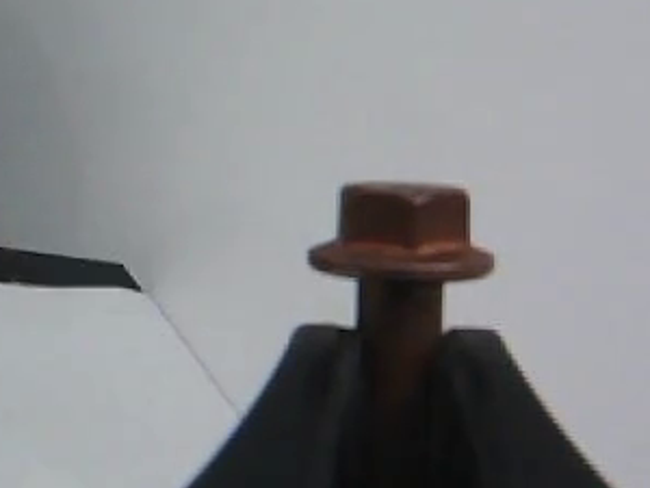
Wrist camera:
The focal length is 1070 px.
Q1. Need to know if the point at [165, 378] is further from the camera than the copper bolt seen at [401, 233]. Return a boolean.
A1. True

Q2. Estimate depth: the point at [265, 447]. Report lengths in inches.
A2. Around 3.6 in.

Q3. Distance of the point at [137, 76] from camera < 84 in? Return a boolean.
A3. True

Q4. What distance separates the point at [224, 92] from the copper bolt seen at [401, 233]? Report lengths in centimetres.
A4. Estimated: 72.0 cm.

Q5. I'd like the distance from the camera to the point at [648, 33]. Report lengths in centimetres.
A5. About 62.6 cm from the camera.

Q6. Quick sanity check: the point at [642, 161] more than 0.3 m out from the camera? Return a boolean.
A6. True

